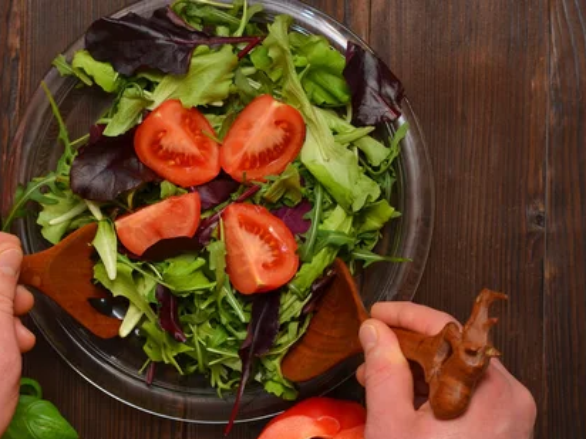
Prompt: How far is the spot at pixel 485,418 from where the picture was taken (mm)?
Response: approx. 802 millimeters

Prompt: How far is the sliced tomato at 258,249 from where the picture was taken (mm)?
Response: approx. 912 millimeters

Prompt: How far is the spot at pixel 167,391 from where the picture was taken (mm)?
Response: approx. 970 millimeters

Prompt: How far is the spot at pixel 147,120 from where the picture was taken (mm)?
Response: approx. 923 millimeters

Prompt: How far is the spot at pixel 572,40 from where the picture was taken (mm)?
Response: approx. 978 millimeters

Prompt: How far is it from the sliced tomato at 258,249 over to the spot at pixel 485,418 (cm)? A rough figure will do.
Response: approx. 19 centimeters

